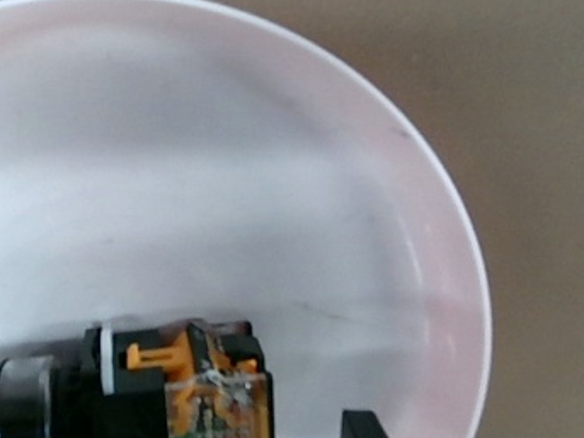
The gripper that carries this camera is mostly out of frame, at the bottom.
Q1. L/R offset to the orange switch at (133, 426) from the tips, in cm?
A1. left 0.3 cm

